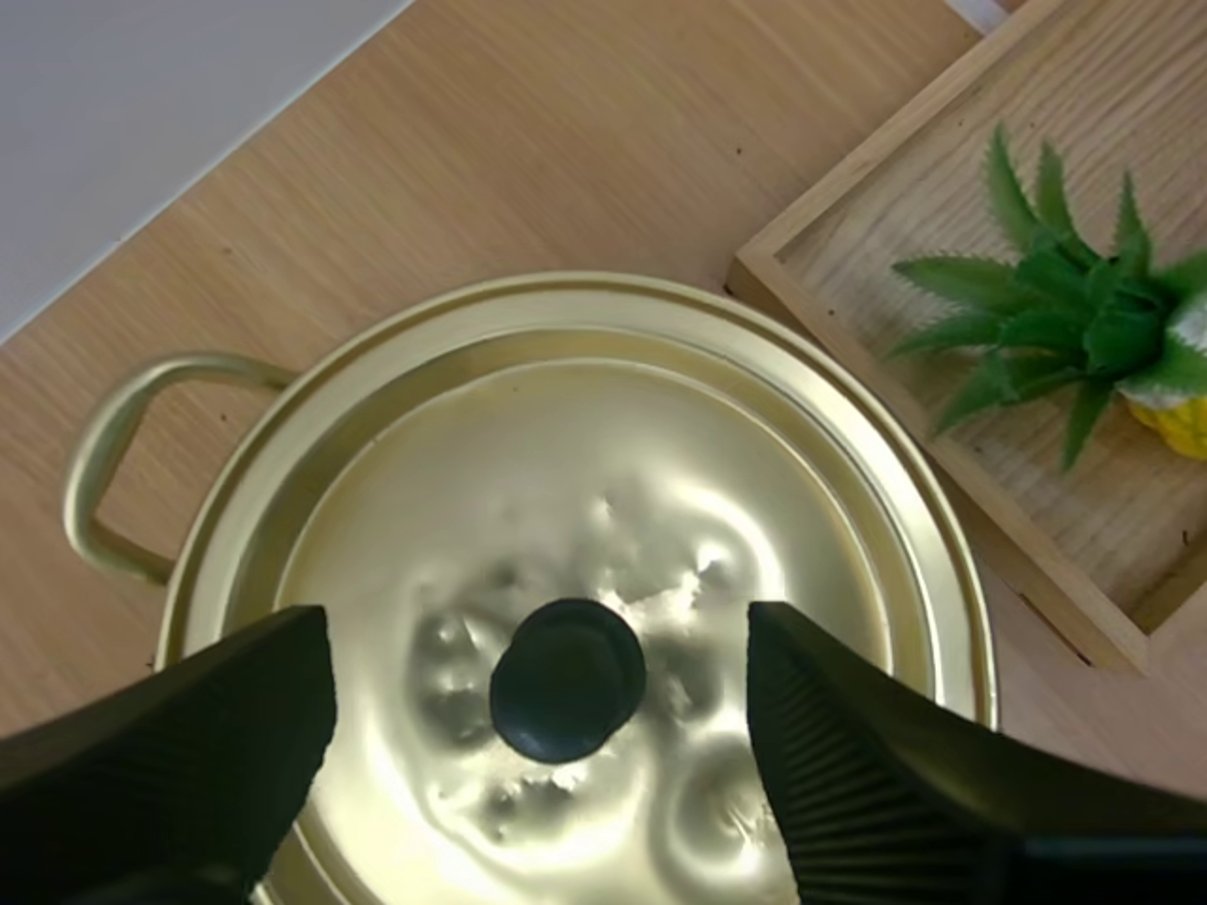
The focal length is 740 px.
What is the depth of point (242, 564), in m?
0.15
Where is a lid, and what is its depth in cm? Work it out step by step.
Position in the image: (623, 432)
Endpoints: (168, 589), (979, 589)
Size in pixels = 979 - 168 = 811 px
True size ≈ 16.6 cm
Depth = focal length × true size / size in pixels = 740 × 16.6 / 811 = 15.1 cm
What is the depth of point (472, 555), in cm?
15.3
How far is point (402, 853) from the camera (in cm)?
14.8
